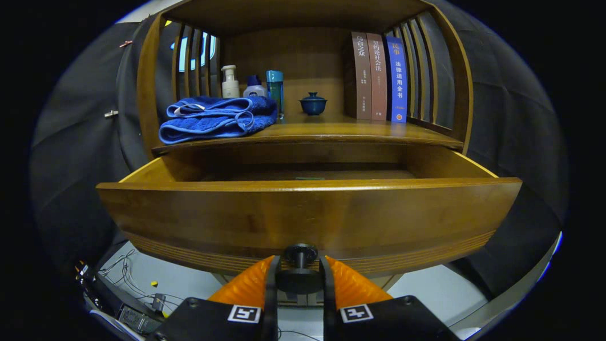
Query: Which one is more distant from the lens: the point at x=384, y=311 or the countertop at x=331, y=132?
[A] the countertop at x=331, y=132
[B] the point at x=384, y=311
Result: [A]
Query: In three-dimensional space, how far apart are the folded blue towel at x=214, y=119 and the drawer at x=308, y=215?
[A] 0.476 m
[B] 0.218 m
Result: [B]
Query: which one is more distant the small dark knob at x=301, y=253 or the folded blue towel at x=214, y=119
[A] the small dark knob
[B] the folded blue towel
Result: [B]
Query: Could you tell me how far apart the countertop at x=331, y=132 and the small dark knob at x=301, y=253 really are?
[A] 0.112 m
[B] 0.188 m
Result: [B]
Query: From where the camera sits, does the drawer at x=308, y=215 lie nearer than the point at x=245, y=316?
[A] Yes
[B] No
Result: [B]
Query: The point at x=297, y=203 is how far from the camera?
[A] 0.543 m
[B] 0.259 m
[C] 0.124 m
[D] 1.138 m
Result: [C]
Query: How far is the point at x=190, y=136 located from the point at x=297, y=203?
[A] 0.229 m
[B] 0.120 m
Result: [A]
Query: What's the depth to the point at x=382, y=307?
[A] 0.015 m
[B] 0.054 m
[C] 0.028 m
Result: [B]
